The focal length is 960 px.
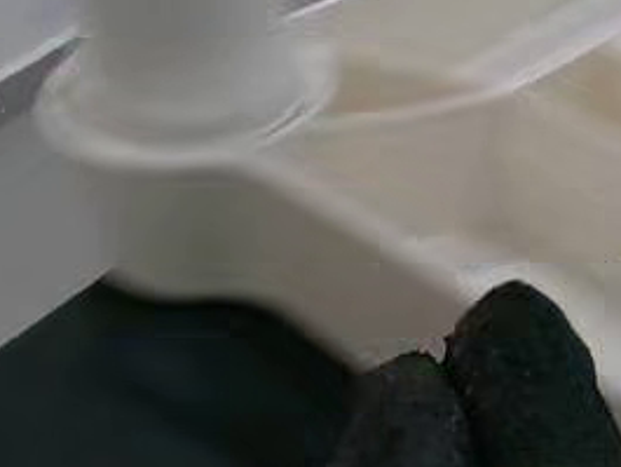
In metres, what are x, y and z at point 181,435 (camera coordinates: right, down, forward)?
(-0.025, 0.039, 0.185)

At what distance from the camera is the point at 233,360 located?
0.196 meters

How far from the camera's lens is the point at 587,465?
0.065 meters

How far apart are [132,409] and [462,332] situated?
0.111 metres

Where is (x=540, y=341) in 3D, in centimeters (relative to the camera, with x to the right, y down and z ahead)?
(2.0, 0.9, 8.3)

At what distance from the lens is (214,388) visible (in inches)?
7.55

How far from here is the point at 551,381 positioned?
0.248 feet

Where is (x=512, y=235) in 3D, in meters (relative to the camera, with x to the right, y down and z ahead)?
(0.047, 0.001, 0.219)

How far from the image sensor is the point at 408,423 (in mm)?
74

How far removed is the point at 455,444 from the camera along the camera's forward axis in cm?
7.1

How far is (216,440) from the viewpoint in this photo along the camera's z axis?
183mm

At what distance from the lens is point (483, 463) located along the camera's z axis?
7.0 centimetres

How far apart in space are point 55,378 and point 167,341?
2.3 cm

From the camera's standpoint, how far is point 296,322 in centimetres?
19.6
